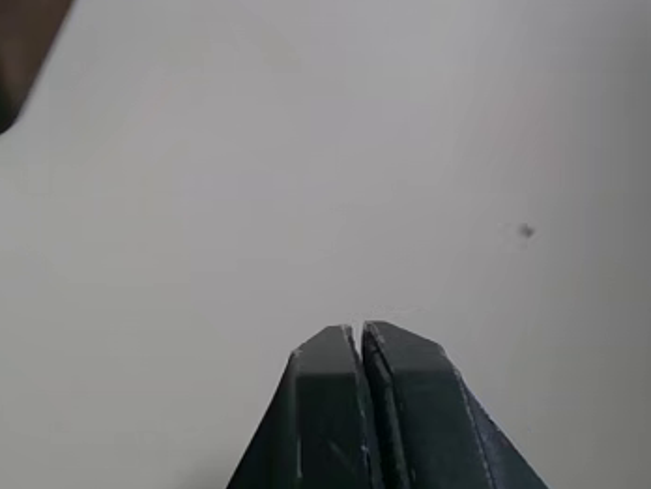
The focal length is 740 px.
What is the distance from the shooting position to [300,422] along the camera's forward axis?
7.2cm

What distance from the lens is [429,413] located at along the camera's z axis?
2.87 inches

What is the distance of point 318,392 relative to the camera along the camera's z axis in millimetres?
77

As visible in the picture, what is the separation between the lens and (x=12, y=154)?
0.16 metres

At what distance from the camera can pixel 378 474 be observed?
6.8cm

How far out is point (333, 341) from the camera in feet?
0.29

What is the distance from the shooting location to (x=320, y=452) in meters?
0.07

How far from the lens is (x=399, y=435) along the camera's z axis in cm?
7.0
